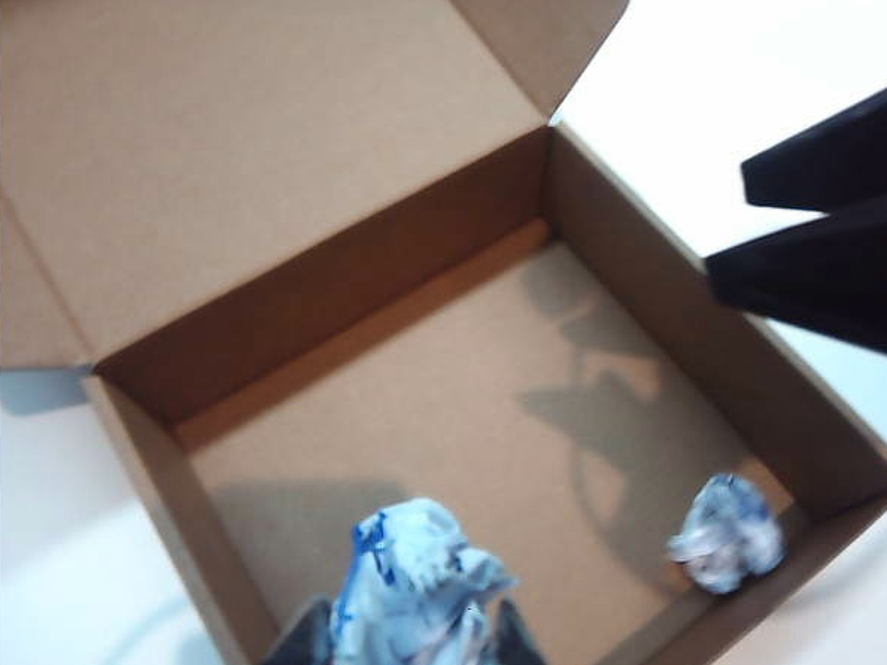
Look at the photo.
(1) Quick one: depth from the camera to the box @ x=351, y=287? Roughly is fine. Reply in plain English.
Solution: The distance between the lens and the box is 28 centimetres.
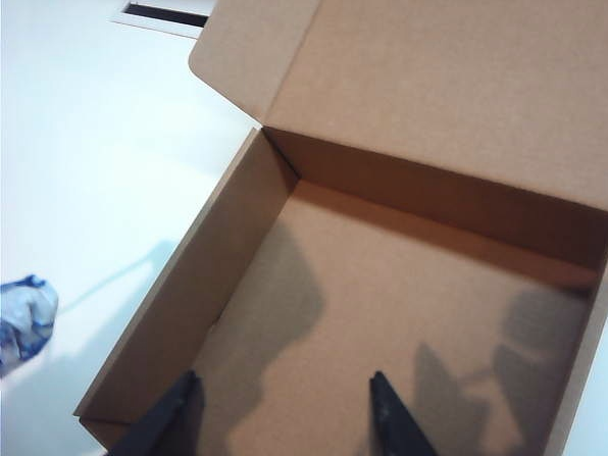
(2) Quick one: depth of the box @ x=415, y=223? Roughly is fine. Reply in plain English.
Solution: The distance between the lens and the box is 28 centimetres.
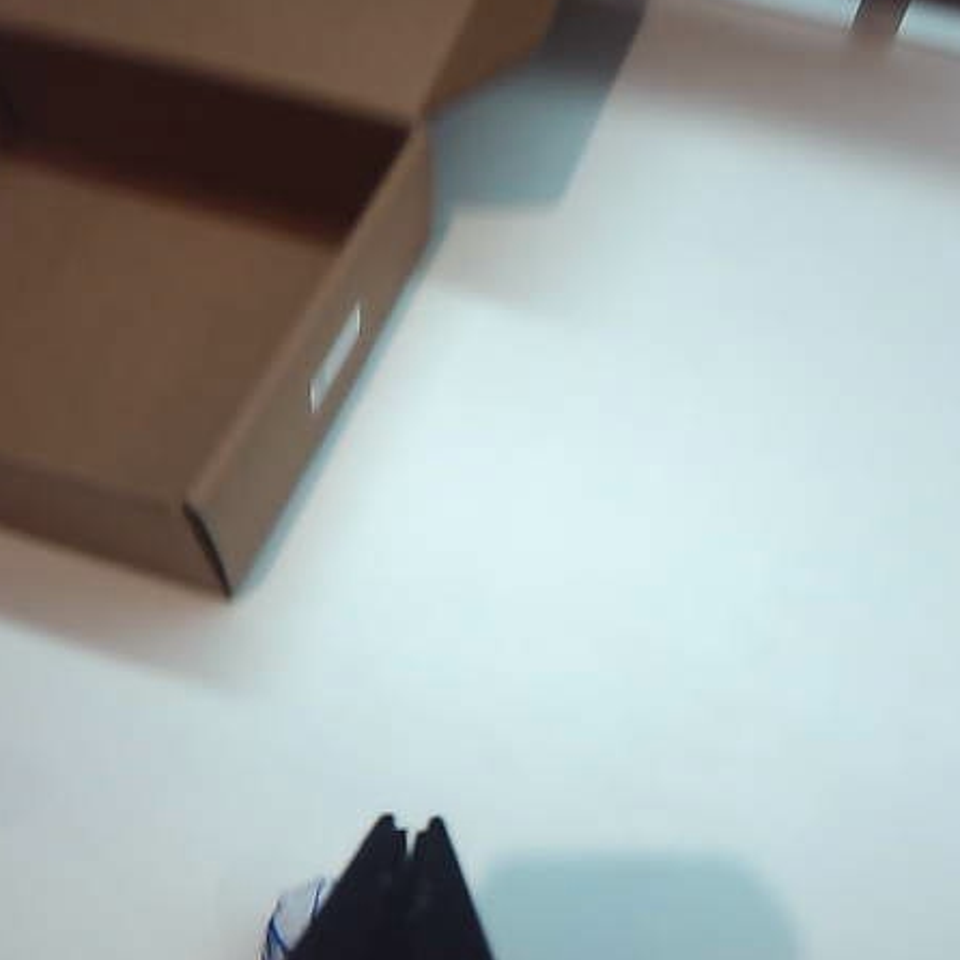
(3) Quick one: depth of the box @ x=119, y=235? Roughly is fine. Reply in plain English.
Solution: The distance between the lens and the box @ x=119, y=235 is 42 centimetres.
